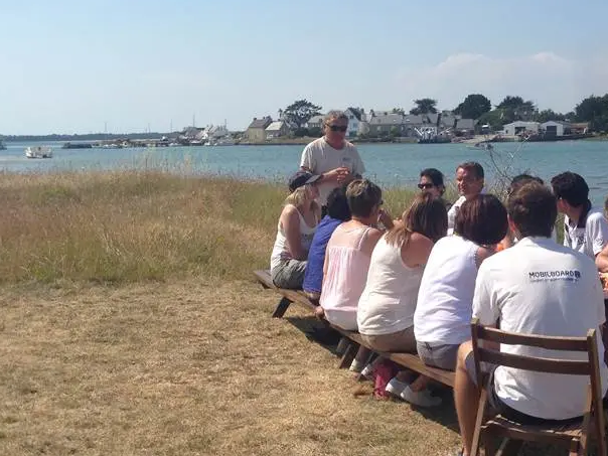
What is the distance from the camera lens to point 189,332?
660 cm

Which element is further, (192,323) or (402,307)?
(192,323)

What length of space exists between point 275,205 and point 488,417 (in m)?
9.75

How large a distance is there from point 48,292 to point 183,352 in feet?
8.63

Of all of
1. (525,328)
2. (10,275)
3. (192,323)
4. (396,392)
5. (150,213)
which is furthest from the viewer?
(150,213)

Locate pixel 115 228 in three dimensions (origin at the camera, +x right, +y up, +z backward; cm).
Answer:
(-224, 0, -992)

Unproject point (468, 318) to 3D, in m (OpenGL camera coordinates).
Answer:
(0.81, -0.45, -3.91)

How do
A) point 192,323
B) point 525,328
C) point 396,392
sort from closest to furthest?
point 525,328 < point 396,392 < point 192,323

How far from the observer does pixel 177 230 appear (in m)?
9.80

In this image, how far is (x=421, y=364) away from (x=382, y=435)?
0.43 meters

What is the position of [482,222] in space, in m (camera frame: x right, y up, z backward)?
(0.86, 0.02, -3.83)

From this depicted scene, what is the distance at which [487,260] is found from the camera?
339cm

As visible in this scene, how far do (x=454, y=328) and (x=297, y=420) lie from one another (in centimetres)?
112

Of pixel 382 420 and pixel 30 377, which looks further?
pixel 30 377

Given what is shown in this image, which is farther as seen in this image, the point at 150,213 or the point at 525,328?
the point at 150,213

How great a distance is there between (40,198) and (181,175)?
278 centimetres

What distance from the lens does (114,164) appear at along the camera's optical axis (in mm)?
19639

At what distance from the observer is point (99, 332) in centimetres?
662

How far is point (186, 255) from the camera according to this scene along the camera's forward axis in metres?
9.17

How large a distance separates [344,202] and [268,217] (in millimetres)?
6131

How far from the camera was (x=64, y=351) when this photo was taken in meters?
6.11

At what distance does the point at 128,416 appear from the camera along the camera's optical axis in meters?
4.72

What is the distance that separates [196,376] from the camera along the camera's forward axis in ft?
17.8
